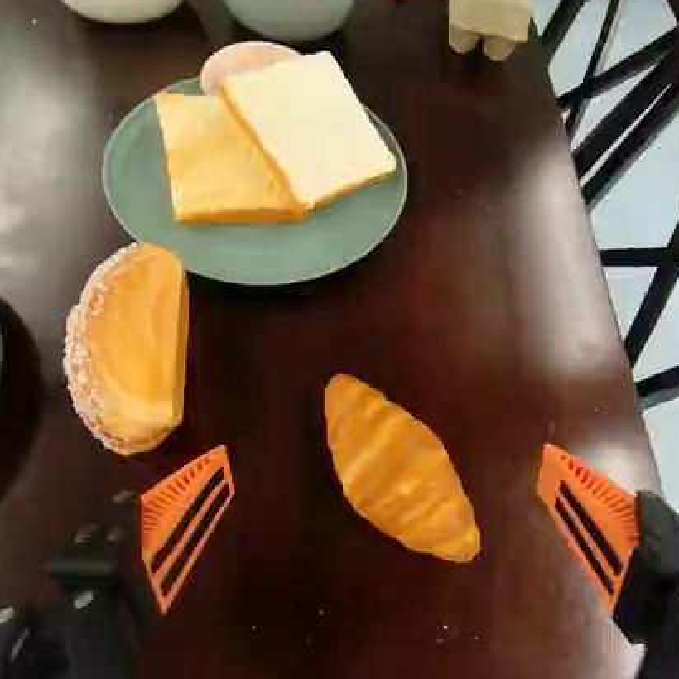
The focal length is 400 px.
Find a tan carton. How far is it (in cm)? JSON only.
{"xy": [489, 2], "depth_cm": 42.5}
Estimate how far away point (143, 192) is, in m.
0.33
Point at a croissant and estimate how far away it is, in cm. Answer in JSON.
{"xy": [399, 471], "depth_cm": 23.3}
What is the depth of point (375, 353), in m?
0.31
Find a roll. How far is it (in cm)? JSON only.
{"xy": [130, 346], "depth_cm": 22.7}
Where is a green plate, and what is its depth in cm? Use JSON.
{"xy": [235, 257], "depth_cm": 32.0}
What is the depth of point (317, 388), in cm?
29.3
